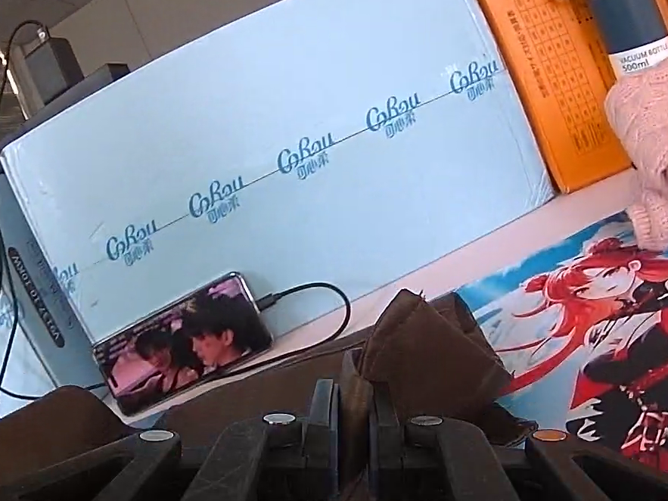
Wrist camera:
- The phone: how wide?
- 7.2 cm
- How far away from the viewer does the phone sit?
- 48.0 cm
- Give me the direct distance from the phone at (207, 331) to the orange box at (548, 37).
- 41.6 cm
